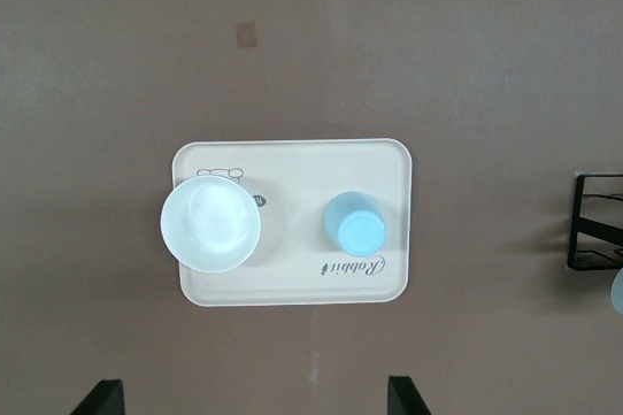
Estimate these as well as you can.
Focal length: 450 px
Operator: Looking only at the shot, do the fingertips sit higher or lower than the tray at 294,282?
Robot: lower
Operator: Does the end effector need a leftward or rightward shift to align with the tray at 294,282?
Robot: right
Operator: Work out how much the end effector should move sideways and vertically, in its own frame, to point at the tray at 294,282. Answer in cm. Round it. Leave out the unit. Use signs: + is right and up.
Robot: (2, -6)
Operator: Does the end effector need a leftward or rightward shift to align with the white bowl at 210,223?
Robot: left
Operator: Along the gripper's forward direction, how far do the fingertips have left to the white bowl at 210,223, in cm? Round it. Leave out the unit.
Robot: 41
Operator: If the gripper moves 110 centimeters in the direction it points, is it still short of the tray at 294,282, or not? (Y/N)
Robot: N
